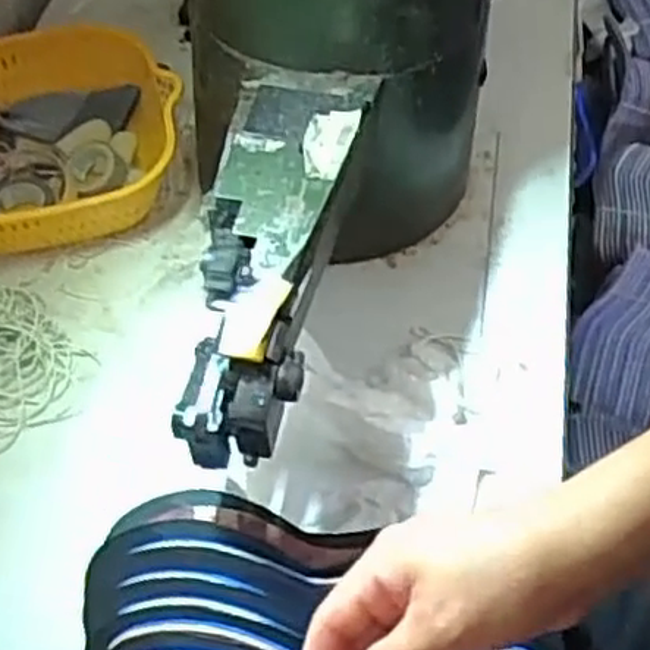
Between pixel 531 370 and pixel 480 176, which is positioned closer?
pixel 531 370

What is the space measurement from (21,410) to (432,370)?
29.4 cm

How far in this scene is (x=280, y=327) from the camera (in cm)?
51.0

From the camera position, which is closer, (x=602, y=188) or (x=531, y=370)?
(x=531, y=370)

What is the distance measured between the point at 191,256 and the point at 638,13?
125.9cm

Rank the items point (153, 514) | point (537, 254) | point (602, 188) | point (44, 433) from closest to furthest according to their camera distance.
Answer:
point (153, 514) < point (44, 433) < point (537, 254) < point (602, 188)

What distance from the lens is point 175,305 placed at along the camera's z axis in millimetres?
739

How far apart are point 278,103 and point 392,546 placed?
30.1 cm

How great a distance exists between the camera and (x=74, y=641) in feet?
1.972

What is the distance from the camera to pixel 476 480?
0.646 m

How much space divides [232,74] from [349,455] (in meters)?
0.272

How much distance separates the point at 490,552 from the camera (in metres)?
0.383

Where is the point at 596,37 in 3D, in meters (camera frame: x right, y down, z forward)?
(0.497, -0.526, 1.689)

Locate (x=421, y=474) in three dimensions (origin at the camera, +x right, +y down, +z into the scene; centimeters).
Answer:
(6.4, 9.9, 63.4)

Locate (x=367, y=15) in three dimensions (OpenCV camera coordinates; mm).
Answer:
(26, -190, 569)

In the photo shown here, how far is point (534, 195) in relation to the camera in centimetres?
78.7

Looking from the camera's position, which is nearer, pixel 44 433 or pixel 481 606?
pixel 481 606

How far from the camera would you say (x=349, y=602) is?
40.9 centimetres

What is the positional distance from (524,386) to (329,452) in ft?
0.509

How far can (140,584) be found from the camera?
52.4cm

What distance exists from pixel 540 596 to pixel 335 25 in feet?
1.274

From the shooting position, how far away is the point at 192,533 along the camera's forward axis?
0.543 meters

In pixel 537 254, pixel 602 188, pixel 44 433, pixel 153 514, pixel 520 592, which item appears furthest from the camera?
pixel 602 188
